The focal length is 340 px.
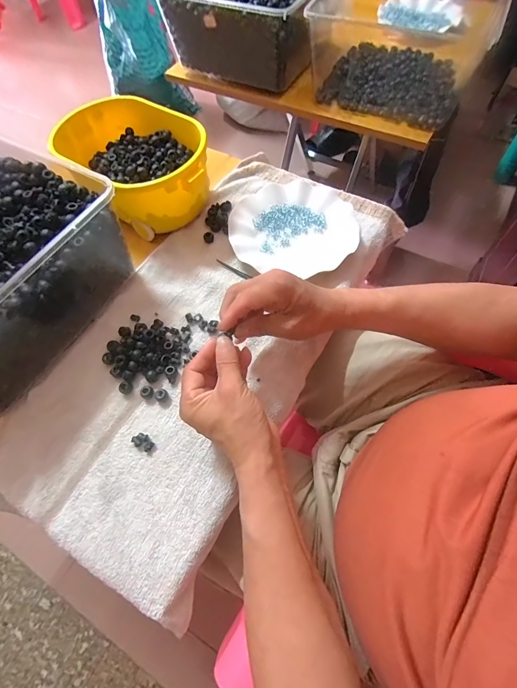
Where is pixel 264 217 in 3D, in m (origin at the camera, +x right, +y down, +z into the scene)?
(0.009, -0.194, 0.515)

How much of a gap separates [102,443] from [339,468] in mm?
286

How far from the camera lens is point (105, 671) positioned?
68.1 centimetres

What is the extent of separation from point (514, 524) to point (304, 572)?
0.518 ft

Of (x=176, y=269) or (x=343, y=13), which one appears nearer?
(x=176, y=269)

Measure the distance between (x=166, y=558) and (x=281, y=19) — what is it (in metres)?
0.795

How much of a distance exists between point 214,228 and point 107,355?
25.1 centimetres

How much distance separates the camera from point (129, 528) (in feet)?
1.136

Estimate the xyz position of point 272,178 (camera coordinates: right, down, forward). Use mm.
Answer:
(24, -282, 574)

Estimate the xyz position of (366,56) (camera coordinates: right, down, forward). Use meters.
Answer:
(0.232, -0.616, 0.722)

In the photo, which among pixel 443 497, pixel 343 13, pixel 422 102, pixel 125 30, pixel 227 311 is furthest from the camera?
pixel 125 30

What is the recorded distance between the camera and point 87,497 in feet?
1.191

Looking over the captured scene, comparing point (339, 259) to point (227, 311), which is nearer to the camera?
point (227, 311)

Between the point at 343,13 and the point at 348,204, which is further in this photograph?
the point at 343,13

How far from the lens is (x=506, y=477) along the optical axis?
0.775 feet

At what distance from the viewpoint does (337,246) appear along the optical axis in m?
0.483

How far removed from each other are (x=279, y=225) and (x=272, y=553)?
42.7cm

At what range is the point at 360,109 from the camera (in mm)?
653

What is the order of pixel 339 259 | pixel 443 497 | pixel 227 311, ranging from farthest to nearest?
pixel 339 259
pixel 227 311
pixel 443 497

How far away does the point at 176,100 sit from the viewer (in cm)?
145.2

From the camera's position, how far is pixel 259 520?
0.921 ft

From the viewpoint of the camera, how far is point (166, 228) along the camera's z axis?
504 millimetres

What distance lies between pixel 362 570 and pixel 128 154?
62.0 centimetres
